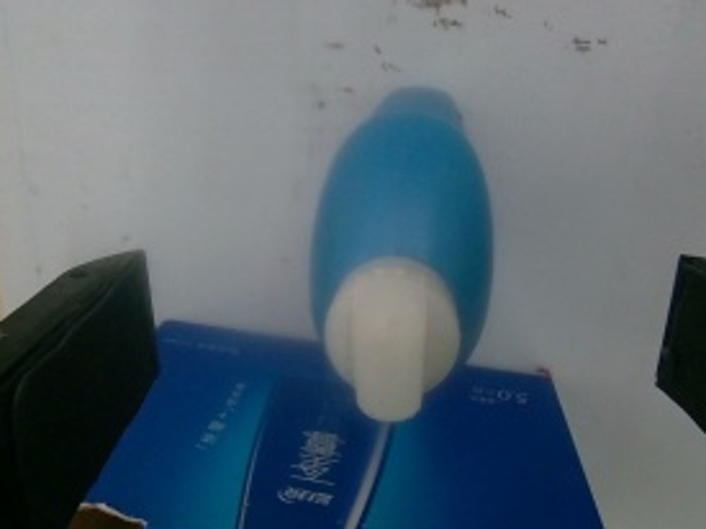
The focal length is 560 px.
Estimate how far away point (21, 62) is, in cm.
32.1
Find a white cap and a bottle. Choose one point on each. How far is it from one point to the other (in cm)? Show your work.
White cap: at (391, 319), depth ≈ 12.3 cm
Bottle: at (404, 222), depth ≈ 13.9 cm
Gap in the image plane ≈ 2.2 cm
Depth gap = 13.9 − 12.3 = 1.6 cm
Total distance = √(gap in the image plane² + depth gap²) = √(2.2² + 1.6²) = 2.7 cm
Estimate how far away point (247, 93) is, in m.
0.31
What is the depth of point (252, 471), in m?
0.24
